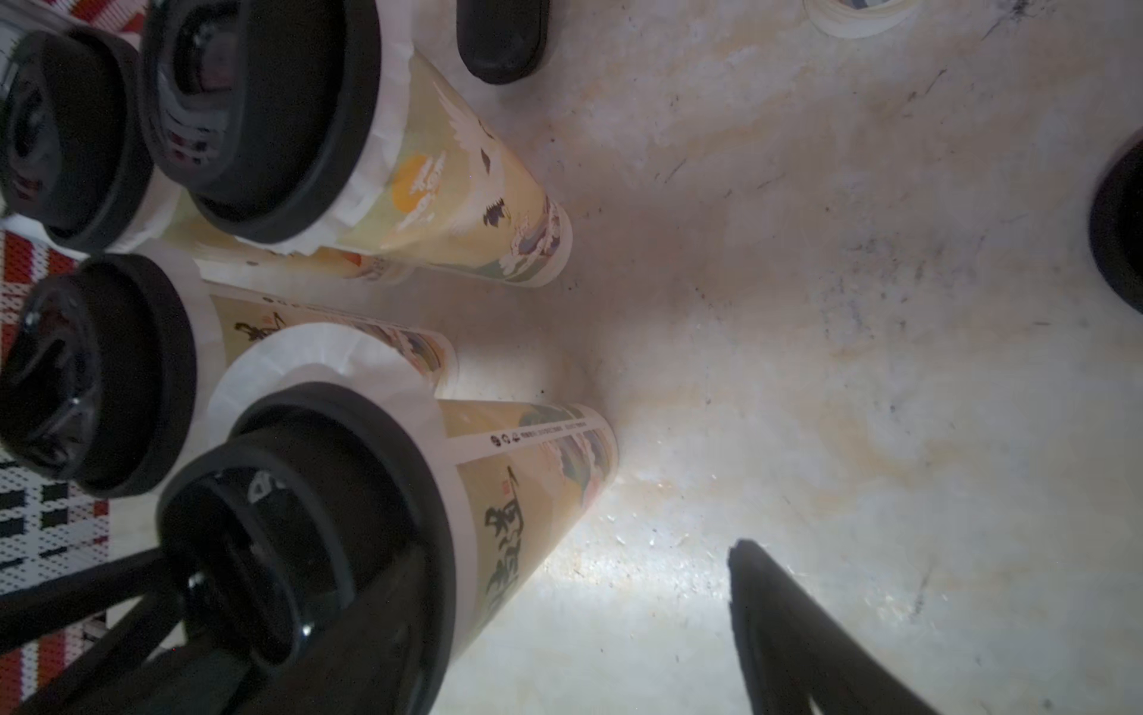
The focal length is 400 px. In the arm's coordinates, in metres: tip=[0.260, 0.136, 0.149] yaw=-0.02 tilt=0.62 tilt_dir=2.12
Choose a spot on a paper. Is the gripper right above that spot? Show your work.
Paper: at (321, 364)
Spot straight below the gripper: (668, 457)
Offset right in the picture ≈ -0.064 m
Offset up in the picture ≈ 0.048 m
Picture right, in the arm's axes = (cos(yaw), sin(yaw)) = (cos(-0.02), sin(-0.02)) = (1.000, -0.020)
Picture up, in the arm's axes = (-sin(yaw), cos(yaw)) = (0.020, 1.000)
Move = offset right × picture right + offset up × picture up = -0.064 × (1.000, -0.020) + 0.048 × (0.020, 1.000) = (-0.063, 0.049) m
Target = tip + move = (0.260, 0.136) + (-0.063, 0.049) = (0.197, 0.185) m
Length of the move = √((-0.063)² + 0.049²) = 0.080 m
Lined up (within 0.02 m)? 0.080 ≥ 0.02, so no
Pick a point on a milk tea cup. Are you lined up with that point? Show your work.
Milk tea cup: at (532, 507)
Spot straight below the gripper: (668, 457)
Offset right in the picture ≈ -0.026 m
Offset up in the picture ≈ 0.005 m (as if seen from straight overhead; perspective puts the point's pixel below the landing spot)
Picture right, in the arm's axes = (cos(yaw), sin(yaw)) = (cos(-0.02), sin(-0.02)) = (1.000, -0.020)
Picture up, in the arm's axes = (-sin(yaw), cos(yaw)) = (0.020, 1.000)
Move = offset right × picture right + offset up × picture up = -0.026 × (1.000, -0.020) + 0.005 × (0.020, 1.000) = (-0.026, 0.006) m
Target = tip + move = (0.260, 0.136) + (-0.026, 0.006) = (0.234, 0.142) m
Length of the move = √((-0.026)² + 0.006²) = 0.027 m
Lined up (within 0.02 m)? 0.027 ≥ 0.02, so no
